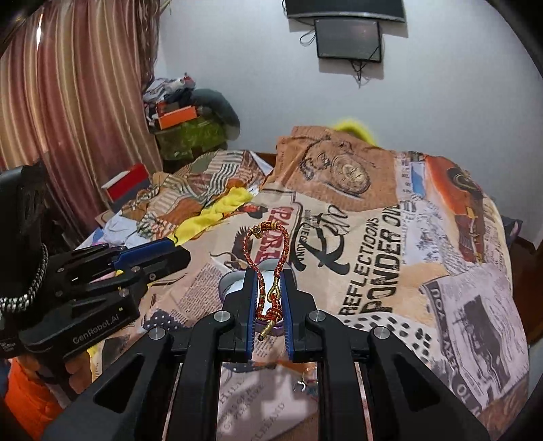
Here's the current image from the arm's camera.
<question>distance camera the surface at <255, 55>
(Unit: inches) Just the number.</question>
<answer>45.3</answer>
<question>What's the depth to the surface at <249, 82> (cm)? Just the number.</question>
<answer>131.8</answer>
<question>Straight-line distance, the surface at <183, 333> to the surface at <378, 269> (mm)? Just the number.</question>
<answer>286</answer>
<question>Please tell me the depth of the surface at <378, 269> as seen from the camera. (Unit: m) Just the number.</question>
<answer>0.273</answer>
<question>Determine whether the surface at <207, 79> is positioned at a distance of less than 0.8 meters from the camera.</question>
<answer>no</answer>
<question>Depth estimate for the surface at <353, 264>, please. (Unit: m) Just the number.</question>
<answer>0.286</answer>
